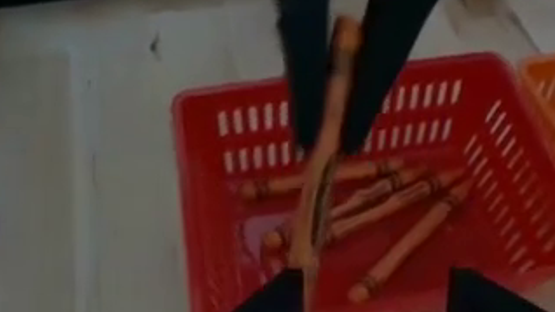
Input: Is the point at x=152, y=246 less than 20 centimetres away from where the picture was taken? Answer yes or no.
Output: no
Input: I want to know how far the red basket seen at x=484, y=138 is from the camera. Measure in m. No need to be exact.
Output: 0.27 metres
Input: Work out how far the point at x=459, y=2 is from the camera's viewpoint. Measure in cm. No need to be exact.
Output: 37 centimetres
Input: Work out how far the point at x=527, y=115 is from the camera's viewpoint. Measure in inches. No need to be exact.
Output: 9 inches
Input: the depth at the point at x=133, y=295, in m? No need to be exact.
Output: 0.25 metres
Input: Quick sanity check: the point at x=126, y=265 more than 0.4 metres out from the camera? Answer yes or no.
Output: no
